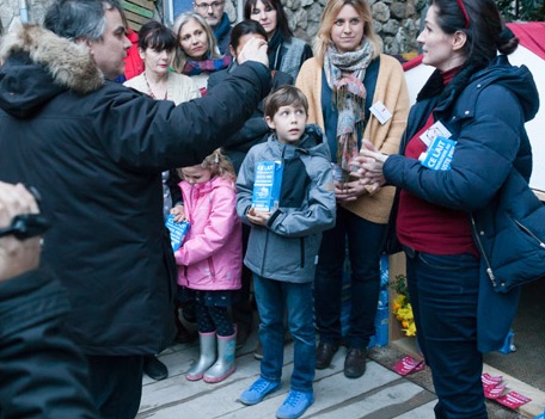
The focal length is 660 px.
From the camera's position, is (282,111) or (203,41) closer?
(282,111)

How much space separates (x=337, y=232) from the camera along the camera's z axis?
11.0 ft

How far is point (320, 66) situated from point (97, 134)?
1.80 meters

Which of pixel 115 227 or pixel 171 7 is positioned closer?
pixel 115 227

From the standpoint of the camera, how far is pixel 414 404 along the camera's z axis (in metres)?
3.17

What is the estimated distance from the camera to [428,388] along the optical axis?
3.29m

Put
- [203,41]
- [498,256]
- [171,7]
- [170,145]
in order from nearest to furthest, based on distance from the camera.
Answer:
1. [170,145]
2. [498,256]
3. [203,41]
4. [171,7]

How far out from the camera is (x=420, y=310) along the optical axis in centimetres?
233

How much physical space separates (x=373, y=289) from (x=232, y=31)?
1.57m

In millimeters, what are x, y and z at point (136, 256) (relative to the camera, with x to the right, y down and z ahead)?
(-396, 136, 1929)

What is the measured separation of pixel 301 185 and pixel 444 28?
110 centimetres

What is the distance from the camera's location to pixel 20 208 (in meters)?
1.00

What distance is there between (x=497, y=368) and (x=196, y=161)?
2352mm

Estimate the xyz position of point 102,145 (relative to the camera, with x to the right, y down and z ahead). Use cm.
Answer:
(-47, -18, 181)

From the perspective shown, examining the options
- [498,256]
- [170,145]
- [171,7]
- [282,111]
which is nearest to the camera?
[170,145]

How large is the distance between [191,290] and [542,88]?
6.54ft

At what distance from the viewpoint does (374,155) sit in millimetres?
2246

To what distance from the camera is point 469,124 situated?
207cm

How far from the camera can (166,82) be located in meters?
3.39

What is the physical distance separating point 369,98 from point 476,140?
52.3 inches

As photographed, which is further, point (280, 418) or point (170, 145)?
point (280, 418)

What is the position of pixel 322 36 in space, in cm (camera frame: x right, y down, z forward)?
(25, -89, 333)

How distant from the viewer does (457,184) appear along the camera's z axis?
6.52ft
